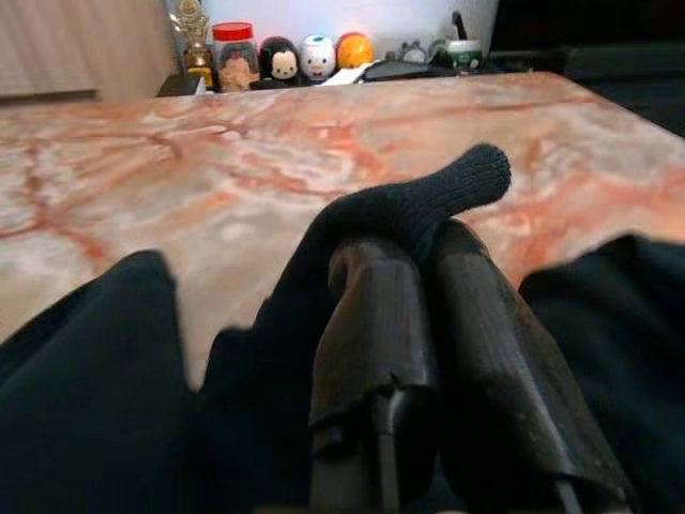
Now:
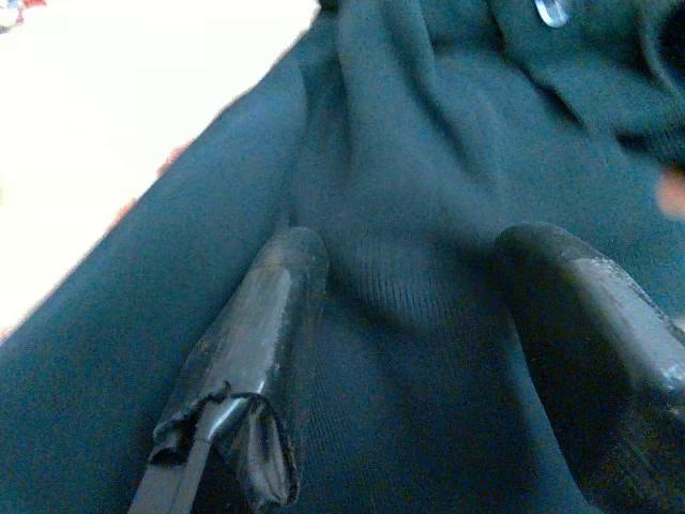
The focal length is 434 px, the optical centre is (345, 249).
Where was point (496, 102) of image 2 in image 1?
out of view
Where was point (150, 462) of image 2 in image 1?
on the gripper
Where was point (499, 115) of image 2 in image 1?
out of view
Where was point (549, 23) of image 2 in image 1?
out of view
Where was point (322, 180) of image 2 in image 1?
out of view
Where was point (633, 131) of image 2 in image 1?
out of view
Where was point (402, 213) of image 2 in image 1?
out of view
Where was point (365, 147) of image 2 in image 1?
out of view
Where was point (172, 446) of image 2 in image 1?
on the gripper
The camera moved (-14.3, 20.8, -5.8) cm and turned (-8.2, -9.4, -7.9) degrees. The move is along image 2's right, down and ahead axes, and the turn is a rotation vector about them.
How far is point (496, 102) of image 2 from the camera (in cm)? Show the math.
Match in image 1: out of view, so can't triangulate
Depth ≈ 13.1 cm
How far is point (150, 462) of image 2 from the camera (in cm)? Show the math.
Match in image 1: it moves with the camera, so can't triangulate
Depth ≈ 5.4 cm
